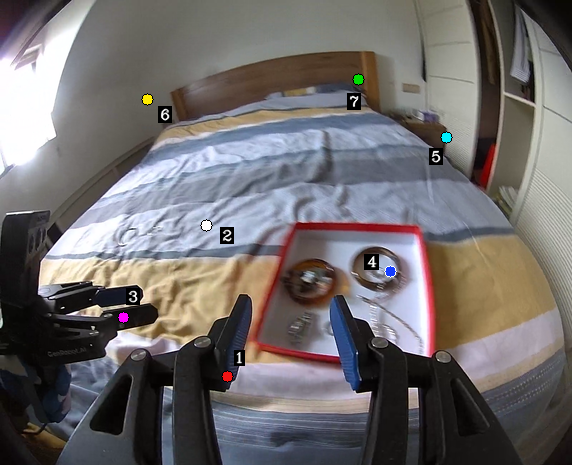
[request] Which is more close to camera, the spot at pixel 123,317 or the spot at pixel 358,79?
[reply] spot at pixel 123,317
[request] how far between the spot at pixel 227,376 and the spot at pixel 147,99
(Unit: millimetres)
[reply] 2608
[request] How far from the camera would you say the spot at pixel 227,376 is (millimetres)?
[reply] 65
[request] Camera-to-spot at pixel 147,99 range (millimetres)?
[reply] 1557
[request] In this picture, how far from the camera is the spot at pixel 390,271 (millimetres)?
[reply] 298
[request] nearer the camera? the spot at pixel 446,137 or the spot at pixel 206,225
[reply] spot at pixel 206,225
